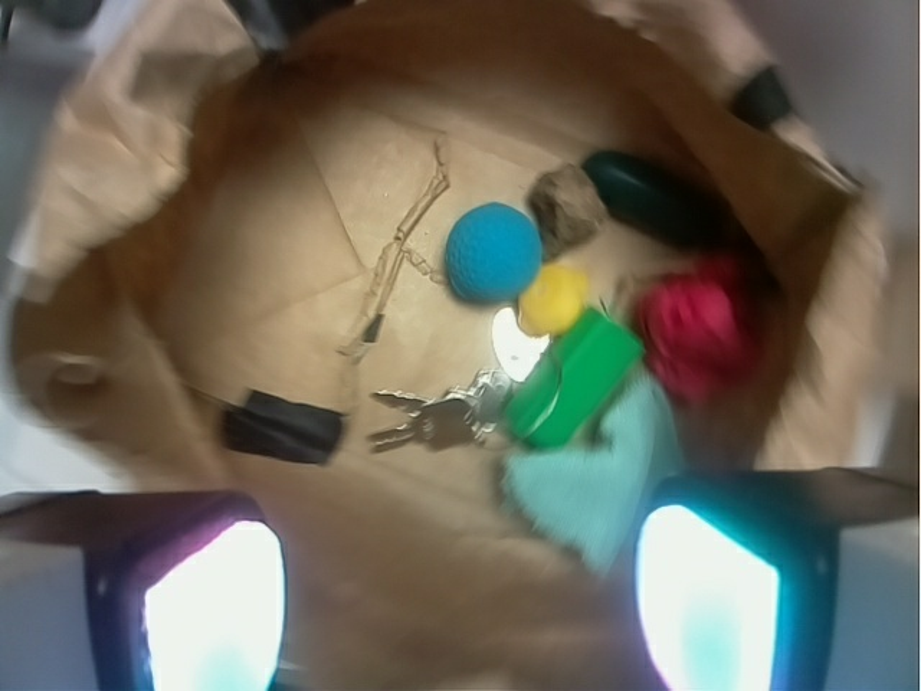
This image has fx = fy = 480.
With a dark bar growing down from the image's top, would the rock stay uncovered longer than the green block at 573,377? No.
Would the blue cloth at 599,477 be cut away before the middle if you cropped the photo bit by bit from its left side? No.
